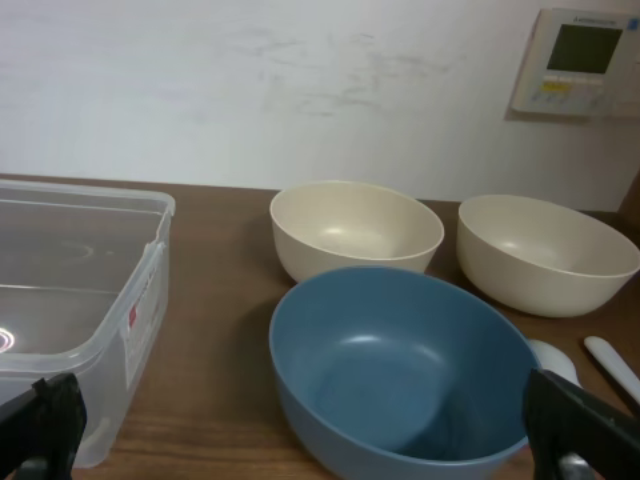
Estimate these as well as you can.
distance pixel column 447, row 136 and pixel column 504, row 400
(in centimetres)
About 43.4 centimetres.
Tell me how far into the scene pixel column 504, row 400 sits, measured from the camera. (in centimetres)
27.3 centimetres or so.
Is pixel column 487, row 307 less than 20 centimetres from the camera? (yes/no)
No
